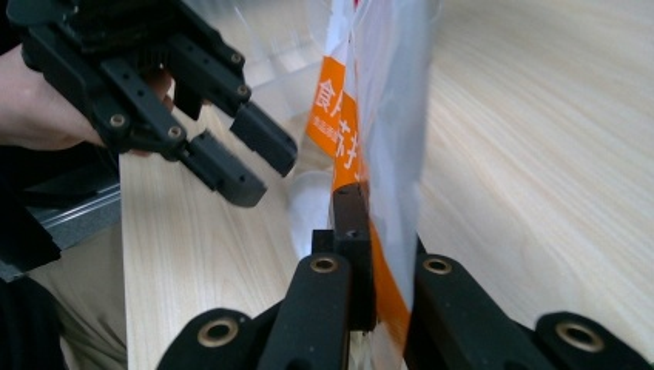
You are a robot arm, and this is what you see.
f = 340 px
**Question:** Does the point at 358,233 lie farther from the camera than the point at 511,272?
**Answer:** no

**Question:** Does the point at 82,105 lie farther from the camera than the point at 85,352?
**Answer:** no

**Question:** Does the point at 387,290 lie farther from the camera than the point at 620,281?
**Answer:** no

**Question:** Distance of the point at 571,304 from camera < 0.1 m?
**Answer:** no

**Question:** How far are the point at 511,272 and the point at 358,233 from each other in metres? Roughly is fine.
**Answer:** approx. 0.16 m

